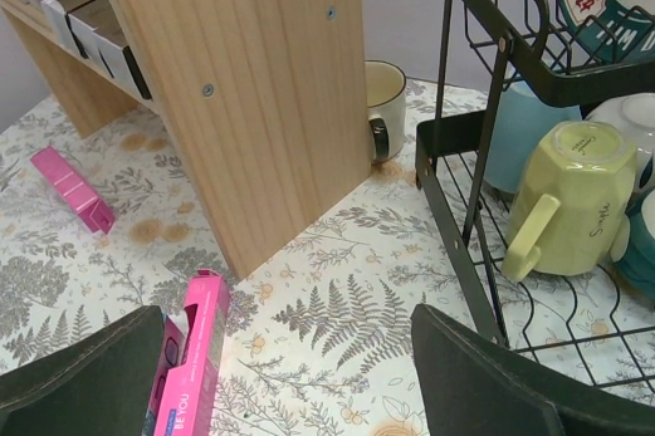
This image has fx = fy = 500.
Guess the length of the cream mug @ (567,215). Answer in mm.
Answer:
roughly 124 mm
Any idea how far the cream mug @ (567,215) is from the pink toothpaste carton @ (186,405)? Answer in mm.
Answer:
roughly 329 mm
